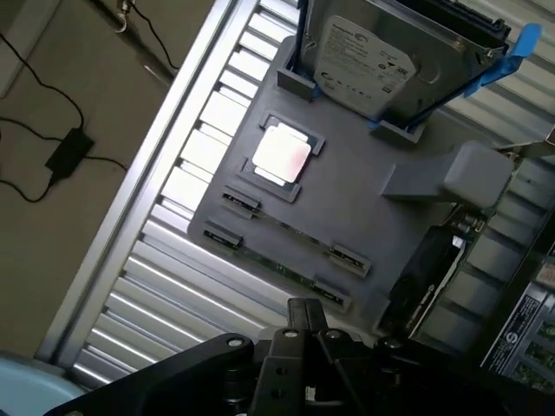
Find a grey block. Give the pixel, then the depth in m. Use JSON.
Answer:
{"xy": [473, 173], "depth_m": 0.172}

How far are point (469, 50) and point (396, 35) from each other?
1.42 inches

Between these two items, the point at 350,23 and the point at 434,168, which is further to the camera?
the point at 434,168

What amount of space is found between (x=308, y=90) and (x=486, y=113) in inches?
6.78

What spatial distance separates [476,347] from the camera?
0.307 metres

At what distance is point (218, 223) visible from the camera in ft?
1.023

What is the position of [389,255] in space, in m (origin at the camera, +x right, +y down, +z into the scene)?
(0.103, 0.039, 0.311)

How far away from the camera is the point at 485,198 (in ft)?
0.566

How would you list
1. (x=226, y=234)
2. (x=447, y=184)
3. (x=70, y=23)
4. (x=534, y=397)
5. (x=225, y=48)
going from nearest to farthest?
(x=534, y=397)
(x=447, y=184)
(x=226, y=234)
(x=225, y=48)
(x=70, y=23)

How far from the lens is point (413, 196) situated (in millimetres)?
240

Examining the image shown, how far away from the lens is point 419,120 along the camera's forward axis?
26.1 centimetres

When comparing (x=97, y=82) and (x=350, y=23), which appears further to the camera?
(x=97, y=82)

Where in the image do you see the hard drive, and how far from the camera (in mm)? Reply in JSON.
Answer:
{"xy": [381, 52], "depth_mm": 197}

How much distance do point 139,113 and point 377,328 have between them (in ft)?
3.714

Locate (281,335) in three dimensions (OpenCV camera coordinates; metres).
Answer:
(0.002, 0.040, 0.111)

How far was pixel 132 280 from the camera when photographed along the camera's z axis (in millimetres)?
329

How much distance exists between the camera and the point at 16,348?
122.8 centimetres

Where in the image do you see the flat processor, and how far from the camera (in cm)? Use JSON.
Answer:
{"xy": [282, 156], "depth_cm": 29.7}

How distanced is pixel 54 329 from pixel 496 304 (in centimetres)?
41.7

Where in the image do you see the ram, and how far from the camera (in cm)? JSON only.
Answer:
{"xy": [277, 262], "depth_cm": 31.5}

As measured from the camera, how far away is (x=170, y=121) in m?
0.319

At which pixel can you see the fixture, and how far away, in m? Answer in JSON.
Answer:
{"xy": [373, 212], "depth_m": 0.310}
